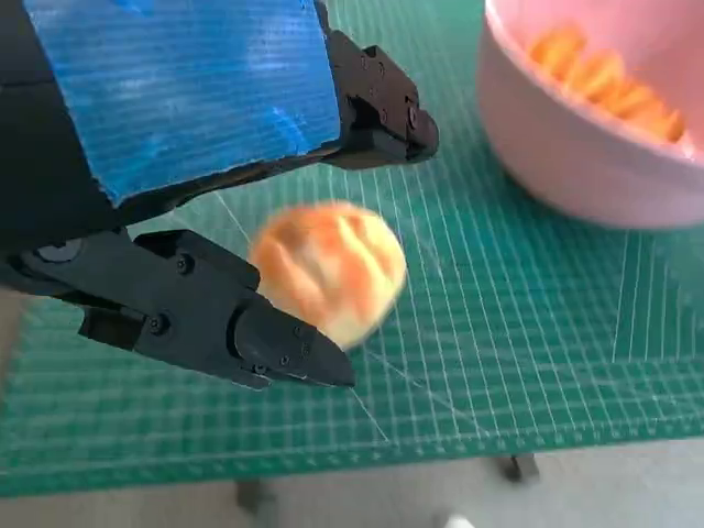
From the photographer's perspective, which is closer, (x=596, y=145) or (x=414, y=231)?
(x=596, y=145)

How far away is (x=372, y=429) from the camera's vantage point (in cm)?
19.4

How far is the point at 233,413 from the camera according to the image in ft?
0.630

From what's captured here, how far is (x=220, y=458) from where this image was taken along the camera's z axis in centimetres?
18.1

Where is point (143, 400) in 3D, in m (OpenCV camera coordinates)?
(-0.092, 0.060, 0.190)

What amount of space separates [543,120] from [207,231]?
0.600 ft

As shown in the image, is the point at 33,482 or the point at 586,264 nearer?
the point at 33,482

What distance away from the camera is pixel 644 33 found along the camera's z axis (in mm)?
295

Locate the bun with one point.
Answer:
(330,268)

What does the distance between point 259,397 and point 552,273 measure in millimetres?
179

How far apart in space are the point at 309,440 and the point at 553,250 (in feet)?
0.597

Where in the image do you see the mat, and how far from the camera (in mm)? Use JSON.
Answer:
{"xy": [495, 329], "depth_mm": 228}

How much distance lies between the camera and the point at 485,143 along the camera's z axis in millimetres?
310

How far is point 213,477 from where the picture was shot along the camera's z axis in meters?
0.176

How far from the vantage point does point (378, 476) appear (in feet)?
0.607

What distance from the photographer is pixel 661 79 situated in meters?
0.298

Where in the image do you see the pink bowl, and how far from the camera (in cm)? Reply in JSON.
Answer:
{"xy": [572, 166], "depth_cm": 20.6}

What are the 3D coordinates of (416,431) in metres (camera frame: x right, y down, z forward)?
(0.030, 0.075, 0.196)

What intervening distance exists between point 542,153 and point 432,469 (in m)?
0.160
